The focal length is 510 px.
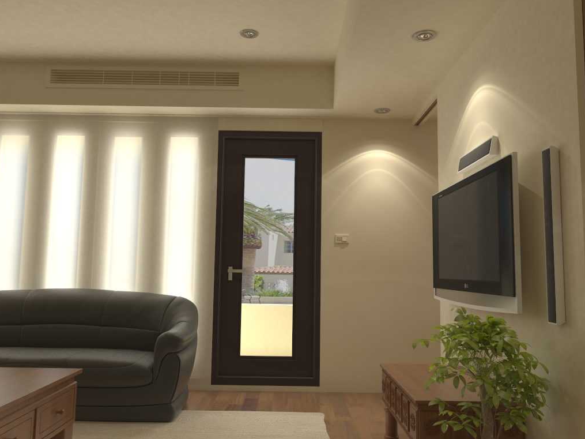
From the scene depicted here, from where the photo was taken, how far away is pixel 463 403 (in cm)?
229

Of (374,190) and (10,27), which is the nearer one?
(10,27)

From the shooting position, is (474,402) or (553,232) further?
(474,402)

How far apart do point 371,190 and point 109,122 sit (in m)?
2.63

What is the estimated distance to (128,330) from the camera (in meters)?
4.34

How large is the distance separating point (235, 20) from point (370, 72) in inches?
43.3

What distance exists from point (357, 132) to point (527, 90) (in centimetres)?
254

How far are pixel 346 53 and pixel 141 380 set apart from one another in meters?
2.77

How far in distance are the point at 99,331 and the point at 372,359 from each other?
8.02 ft

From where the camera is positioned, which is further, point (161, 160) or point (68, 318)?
point (161, 160)

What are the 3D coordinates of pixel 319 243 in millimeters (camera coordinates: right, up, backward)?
(253, -231, -4883)

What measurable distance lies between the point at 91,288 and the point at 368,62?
10.6ft

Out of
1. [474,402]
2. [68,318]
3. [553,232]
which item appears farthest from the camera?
[68,318]

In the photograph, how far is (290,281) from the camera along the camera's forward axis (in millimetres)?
4902

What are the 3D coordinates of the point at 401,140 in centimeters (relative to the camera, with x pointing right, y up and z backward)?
(106, 77, -499)

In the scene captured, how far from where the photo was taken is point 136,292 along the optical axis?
458 cm

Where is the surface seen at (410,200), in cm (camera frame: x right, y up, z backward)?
(114, 18, -493)

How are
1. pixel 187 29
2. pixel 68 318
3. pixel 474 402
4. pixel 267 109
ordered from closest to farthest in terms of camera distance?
1. pixel 474 402
2. pixel 187 29
3. pixel 68 318
4. pixel 267 109

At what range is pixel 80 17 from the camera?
3.87 metres

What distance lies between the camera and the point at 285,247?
16.2 ft

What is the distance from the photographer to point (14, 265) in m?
4.83

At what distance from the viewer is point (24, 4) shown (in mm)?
3706

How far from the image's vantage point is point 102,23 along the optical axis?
13.0ft
